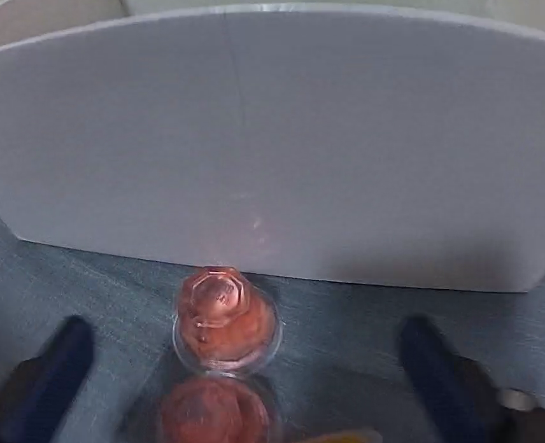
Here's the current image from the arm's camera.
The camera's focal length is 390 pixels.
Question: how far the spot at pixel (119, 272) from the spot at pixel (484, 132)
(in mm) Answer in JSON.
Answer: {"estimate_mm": 168}

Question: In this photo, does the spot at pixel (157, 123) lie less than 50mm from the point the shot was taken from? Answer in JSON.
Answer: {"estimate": false}

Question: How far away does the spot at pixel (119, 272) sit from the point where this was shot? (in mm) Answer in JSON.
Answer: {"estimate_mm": 183}

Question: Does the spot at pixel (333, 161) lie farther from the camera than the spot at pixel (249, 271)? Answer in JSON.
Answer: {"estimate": false}

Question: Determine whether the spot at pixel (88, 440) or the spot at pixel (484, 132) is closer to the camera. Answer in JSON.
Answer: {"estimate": "spot at pixel (484, 132)"}

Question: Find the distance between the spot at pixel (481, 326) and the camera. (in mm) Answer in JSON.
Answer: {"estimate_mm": 150}

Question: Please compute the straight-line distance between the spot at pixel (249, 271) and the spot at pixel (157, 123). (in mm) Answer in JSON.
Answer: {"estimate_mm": 85}

